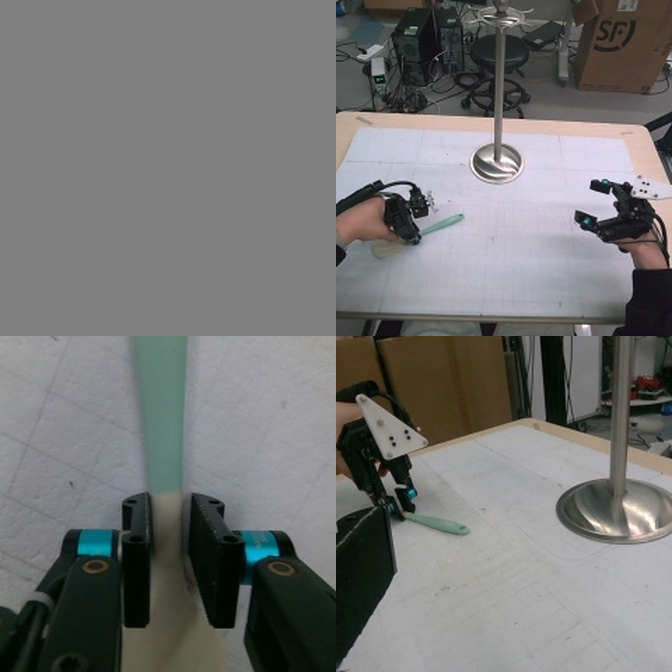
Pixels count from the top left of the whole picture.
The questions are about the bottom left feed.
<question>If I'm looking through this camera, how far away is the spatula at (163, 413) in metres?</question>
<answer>Around 0.100m.</answer>
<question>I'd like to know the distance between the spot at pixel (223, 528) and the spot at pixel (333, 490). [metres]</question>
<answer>Roughly 0.057m.</answer>
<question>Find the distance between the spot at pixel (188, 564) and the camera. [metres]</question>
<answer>The camera is 0.100m from the spot at pixel (188, 564).</answer>
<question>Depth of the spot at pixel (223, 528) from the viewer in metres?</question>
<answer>0.078m or so.</answer>
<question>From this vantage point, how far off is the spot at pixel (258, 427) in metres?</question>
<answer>Looks like 0.105m.</answer>
